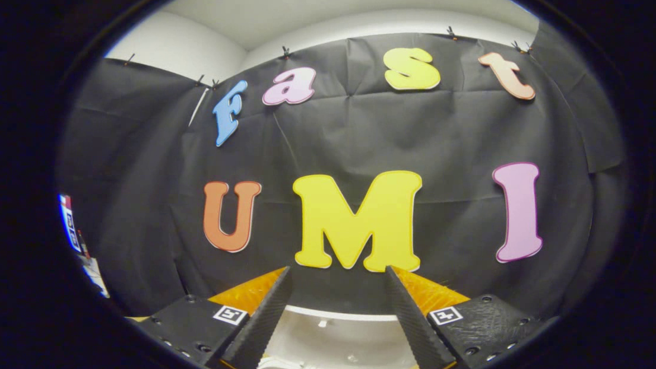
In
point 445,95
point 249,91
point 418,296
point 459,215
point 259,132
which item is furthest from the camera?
point 249,91

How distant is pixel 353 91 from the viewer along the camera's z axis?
549 millimetres

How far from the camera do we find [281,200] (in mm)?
560

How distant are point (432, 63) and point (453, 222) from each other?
59.4 cm

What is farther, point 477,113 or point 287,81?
point 287,81

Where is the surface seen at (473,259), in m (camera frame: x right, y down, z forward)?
(0.352, 0.210, 0.328)

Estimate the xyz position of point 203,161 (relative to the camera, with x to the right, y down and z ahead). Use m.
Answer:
(-0.585, -0.122, 0.742)

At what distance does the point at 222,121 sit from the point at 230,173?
1.068 ft

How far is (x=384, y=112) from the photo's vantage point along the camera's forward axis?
19.60 inches

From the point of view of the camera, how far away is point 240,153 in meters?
0.660

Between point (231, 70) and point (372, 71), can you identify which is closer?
point (372, 71)

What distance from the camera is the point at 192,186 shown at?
722 millimetres

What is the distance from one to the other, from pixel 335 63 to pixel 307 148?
1.391 feet

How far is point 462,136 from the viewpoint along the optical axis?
0.400 metres

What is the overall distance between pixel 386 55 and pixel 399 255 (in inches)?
29.55

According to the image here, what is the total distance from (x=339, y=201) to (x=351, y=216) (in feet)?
0.180

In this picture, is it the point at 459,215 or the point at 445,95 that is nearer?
the point at 459,215

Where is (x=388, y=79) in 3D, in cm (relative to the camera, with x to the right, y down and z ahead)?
(18.8, -38.8, 50.6)

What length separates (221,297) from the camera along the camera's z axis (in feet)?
0.272

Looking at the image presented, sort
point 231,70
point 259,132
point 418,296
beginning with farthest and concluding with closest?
point 231,70 > point 259,132 > point 418,296

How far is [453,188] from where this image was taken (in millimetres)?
390

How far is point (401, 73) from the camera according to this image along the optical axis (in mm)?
491

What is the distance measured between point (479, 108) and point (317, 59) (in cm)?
65.3
